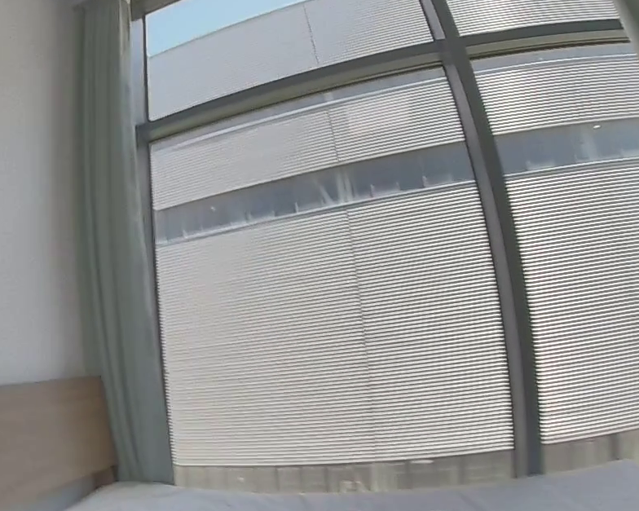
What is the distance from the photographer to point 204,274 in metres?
1.750

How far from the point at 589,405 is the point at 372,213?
3.484ft

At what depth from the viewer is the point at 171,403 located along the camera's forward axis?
5.355ft

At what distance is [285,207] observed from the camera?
69.16 inches

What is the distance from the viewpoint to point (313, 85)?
71.49 inches

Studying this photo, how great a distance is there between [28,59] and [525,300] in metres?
2.258

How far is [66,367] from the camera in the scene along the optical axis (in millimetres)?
1469

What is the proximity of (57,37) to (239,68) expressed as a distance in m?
0.976

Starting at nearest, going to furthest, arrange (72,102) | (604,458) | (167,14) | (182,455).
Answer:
(604,458)
(182,455)
(72,102)
(167,14)

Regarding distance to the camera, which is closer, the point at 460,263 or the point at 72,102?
the point at 460,263

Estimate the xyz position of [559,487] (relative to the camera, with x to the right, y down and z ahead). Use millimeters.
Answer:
(762, 668, 1115)

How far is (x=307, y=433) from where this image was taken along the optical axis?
152.8 cm

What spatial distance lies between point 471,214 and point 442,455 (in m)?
0.899

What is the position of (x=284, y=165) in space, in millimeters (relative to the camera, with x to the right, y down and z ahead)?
(-144, -386, 1802)

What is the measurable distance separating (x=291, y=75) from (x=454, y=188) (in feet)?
2.774

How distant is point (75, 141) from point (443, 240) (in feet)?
5.668

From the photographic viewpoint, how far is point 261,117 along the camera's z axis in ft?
6.150

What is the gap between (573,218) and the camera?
58.47 inches

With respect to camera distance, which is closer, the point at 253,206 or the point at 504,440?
the point at 504,440

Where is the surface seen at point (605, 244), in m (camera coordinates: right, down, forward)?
(1.046, -0.063, 1.443)

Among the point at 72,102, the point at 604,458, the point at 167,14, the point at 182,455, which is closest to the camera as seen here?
the point at 604,458

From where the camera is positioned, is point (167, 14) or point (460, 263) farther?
point (167, 14)

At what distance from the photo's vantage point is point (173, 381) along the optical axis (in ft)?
5.440
